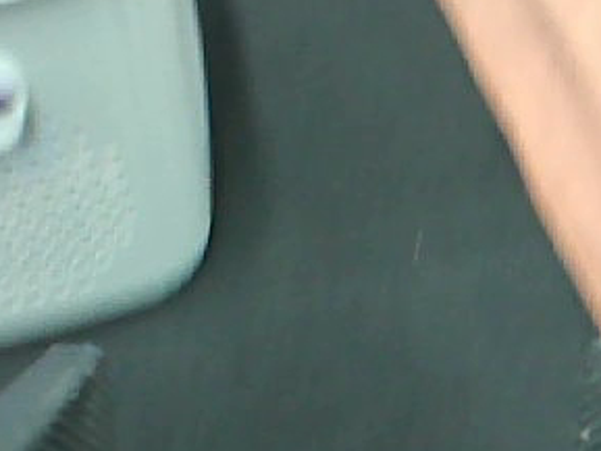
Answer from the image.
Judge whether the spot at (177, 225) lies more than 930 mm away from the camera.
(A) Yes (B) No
(B) No
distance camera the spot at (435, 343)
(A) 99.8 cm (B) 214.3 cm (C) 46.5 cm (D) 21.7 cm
(C) 46.5 cm
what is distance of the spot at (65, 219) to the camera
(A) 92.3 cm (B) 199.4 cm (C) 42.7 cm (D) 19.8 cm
(C) 42.7 cm
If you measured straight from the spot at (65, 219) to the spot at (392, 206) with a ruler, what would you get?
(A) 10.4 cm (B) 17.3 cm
(B) 17.3 cm
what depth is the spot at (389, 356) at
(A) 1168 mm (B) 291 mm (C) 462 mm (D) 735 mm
(C) 462 mm
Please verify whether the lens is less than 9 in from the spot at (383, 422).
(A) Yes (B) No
(B) No
